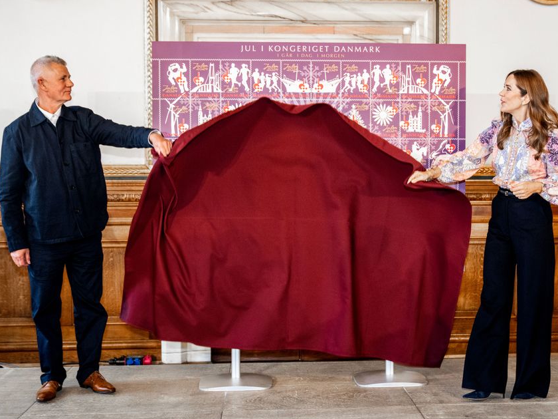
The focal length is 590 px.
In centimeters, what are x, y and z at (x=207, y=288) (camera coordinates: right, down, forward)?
(-32, 35, 266)

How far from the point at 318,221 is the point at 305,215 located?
0.07 m

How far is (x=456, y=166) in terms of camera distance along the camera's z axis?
2675 mm

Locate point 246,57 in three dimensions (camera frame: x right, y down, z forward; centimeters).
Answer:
(-16, -75, 289)

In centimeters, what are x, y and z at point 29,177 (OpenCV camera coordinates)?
(-109, -14, 261)

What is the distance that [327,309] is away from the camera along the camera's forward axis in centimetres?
264

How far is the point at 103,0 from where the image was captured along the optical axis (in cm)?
316

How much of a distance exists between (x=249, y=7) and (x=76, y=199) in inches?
55.0

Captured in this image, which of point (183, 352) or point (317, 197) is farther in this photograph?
point (183, 352)

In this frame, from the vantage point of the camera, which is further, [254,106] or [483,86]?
[483,86]

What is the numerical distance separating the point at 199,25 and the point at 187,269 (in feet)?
4.51

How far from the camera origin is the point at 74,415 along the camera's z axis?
8.06 feet

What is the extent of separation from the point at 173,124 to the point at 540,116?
168cm

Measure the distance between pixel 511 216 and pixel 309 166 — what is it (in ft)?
2.94

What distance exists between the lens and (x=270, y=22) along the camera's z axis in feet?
10.4

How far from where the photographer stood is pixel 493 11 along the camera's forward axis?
3.22 metres

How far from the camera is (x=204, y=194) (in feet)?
8.74

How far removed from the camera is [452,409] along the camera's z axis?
2.47 meters

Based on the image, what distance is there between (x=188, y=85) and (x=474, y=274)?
1.88m

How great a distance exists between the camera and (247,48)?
2881mm
